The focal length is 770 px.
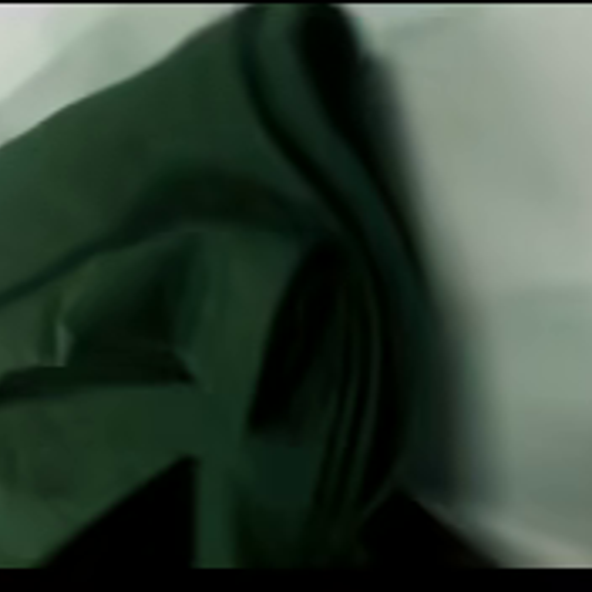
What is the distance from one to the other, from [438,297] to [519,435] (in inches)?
1.07

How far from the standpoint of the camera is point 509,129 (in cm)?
11.5

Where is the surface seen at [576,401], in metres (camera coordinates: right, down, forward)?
(0.044, 0.017, 0.122)

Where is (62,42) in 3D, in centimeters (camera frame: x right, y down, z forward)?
(-5.5, -6.0, 18.2)

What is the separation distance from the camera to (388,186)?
0.13m

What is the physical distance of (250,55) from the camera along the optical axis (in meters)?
0.14

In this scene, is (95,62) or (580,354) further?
(95,62)

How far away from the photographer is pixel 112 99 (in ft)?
0.56

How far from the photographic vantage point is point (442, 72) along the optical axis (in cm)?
11.8

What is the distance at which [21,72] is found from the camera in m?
0.20

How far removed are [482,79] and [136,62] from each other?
0.08 meters

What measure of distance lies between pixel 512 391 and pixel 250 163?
0.06 metres

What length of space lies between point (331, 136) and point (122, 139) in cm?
5.6

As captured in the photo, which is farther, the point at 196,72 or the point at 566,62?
the point at 196,72

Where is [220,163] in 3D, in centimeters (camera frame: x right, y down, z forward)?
(-1.5, -2.6, 15.0)

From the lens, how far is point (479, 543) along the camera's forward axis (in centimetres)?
14.1

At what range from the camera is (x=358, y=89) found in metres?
0.13

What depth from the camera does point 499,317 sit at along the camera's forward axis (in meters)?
0.13

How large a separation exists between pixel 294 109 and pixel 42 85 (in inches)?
3.57
